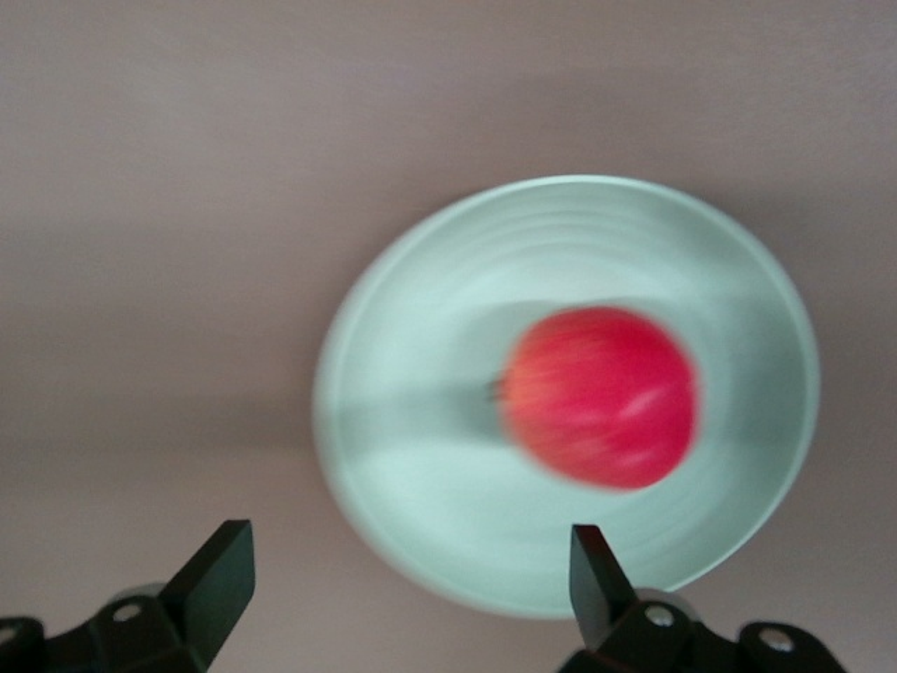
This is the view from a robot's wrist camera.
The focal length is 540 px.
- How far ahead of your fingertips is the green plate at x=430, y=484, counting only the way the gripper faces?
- About 113 mm, forward only.
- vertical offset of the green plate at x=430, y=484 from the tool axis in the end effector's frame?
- Shift 28 mm down.
